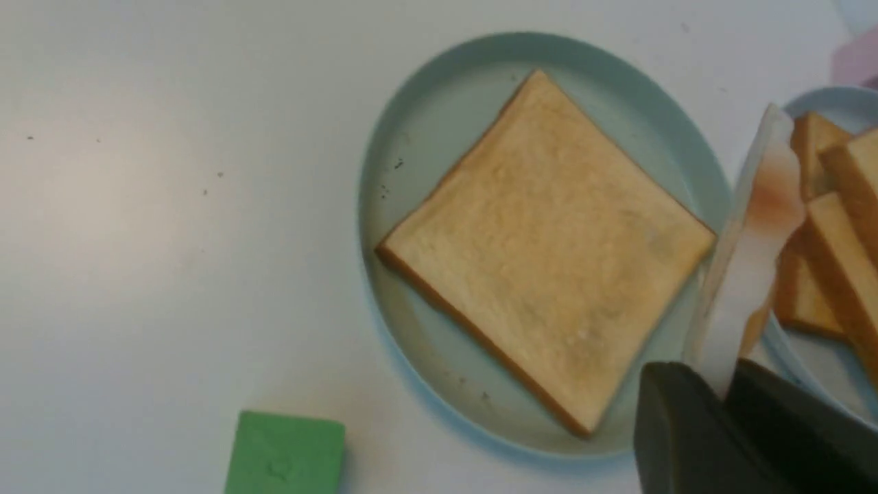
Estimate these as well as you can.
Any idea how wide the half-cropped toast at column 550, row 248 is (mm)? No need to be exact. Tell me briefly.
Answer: About 110 millimetres across.
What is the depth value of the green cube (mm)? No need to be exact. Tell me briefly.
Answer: Looks like 201 millimetres.
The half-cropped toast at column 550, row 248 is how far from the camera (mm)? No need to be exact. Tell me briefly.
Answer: The camera is 264 millimetres from the half-cropped toast at column 550, row 248.
